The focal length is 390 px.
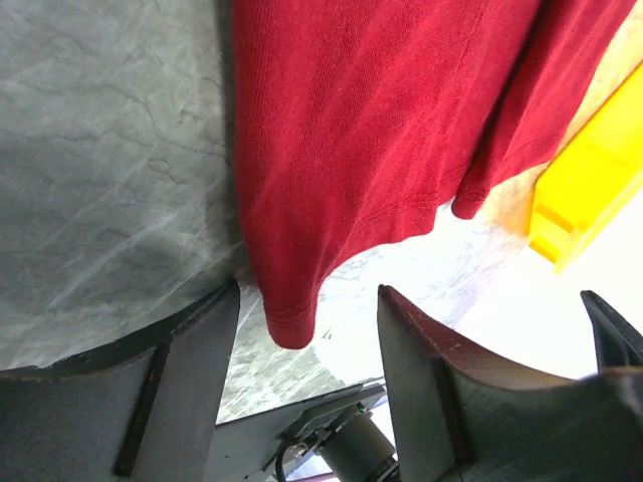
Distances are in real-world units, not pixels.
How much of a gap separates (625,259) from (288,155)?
2.011 ft

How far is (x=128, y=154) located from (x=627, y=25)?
0.334m

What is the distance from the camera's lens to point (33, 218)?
8.6cm

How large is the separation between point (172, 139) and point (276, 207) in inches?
1.54

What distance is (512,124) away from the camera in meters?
0.191

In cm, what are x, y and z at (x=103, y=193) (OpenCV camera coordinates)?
(-5.2, -1.2, 9.3)

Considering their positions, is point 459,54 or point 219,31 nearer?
point 219,31

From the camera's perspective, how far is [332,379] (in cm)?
32.6

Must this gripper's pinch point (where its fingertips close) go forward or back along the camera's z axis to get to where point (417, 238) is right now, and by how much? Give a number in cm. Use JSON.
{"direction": "forward", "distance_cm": 10.2}

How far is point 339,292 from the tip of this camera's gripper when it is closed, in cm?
7.7

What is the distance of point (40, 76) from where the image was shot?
71mm

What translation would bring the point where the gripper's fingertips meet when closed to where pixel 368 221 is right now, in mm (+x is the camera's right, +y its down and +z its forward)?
(27, -28, 27)

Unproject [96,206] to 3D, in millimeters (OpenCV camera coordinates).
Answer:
(-54, -9, 94)

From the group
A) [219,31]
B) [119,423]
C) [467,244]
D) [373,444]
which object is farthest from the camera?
[373,444]

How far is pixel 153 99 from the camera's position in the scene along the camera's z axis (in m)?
0.087

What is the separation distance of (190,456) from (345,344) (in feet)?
0.654

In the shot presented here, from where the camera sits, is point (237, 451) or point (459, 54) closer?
point (459, 54)

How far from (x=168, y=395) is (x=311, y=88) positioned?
83mm

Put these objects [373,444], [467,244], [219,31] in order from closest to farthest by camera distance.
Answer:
[219,31]
[467,244]
[373,444]

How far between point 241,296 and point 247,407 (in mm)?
113

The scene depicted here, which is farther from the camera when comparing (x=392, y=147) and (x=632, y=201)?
(x=632, y=201)

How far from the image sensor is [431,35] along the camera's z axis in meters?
0.123

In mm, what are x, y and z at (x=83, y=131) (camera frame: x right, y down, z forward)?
(-50, -24, 82)

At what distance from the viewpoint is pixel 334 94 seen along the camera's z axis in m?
0.113

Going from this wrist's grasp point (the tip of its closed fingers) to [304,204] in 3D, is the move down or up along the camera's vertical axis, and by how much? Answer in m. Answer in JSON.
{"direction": "up", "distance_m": 0.031}

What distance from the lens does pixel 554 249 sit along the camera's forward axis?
0.472 meters

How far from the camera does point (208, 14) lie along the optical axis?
8.4cm
